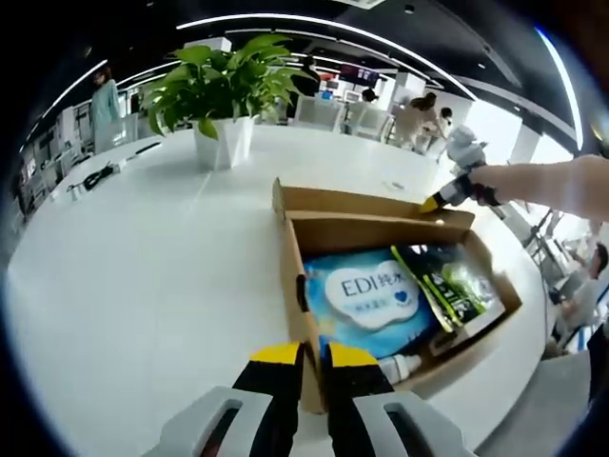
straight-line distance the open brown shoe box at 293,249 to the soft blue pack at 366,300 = 9cm
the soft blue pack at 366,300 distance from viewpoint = 18cm
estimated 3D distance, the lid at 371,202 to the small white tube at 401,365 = 26cm
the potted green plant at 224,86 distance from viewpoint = 27cm
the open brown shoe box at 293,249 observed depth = 15cm
